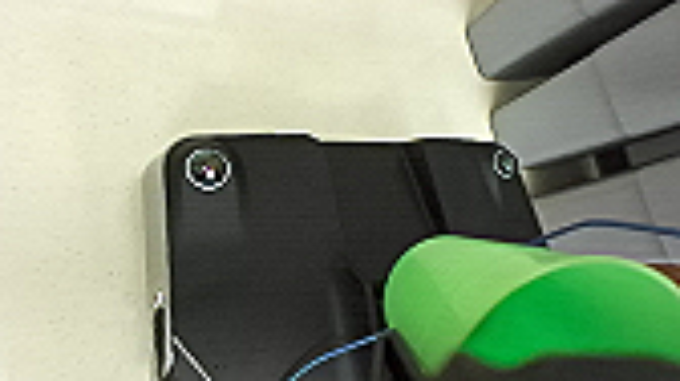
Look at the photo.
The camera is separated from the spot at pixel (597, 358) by 4.6in.
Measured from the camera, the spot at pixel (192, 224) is 17.8in away.
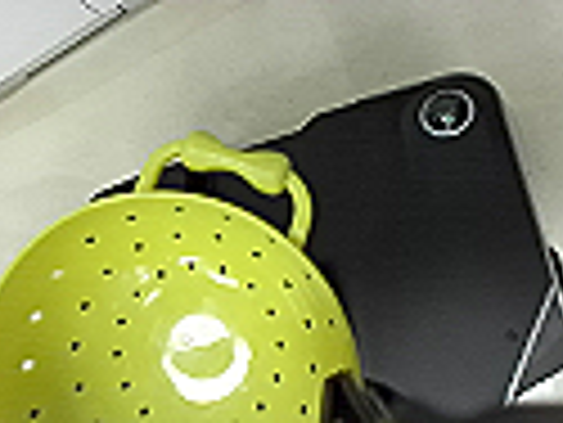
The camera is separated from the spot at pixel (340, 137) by 19.2in.
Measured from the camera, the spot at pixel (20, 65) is 43.2in away.
